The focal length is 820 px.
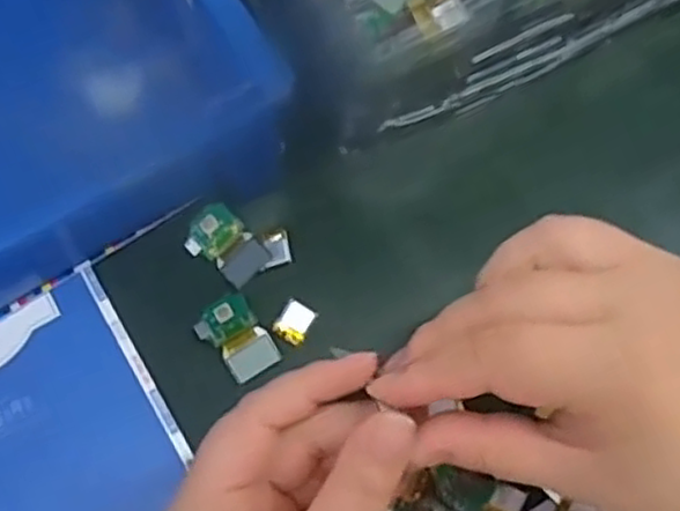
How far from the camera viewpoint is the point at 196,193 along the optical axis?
375mm

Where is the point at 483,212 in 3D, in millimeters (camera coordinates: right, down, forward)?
(66, -19, 383)

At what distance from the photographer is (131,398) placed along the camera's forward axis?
1.128 feet

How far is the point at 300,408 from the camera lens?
10.28 inches

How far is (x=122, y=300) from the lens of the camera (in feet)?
1.182

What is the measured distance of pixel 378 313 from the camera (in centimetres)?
36.8

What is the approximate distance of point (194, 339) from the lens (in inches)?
13.97

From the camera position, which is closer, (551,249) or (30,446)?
(551,249)

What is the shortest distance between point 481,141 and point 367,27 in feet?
0.258

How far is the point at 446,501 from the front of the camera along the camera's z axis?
33.1cm

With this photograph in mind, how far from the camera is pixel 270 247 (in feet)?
1.206

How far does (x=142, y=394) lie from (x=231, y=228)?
0.278 ft

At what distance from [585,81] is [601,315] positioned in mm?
197

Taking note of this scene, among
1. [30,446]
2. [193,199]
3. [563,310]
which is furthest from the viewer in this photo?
[193,199]

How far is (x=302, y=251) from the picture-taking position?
37.3cm

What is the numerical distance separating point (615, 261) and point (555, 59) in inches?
6.34

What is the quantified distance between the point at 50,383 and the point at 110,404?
29 millimetres

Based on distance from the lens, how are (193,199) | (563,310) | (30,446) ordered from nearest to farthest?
(563,310) → (30,446) → (193,199)

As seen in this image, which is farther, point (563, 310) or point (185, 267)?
point (185, 267)

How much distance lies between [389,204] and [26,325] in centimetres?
17.3

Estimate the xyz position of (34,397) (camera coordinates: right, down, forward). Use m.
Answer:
(-0.133, 0.061, 0.344)

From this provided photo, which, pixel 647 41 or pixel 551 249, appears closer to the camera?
pixel 551 249

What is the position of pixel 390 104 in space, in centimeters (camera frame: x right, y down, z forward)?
(2.1, -6.5, 36.2)
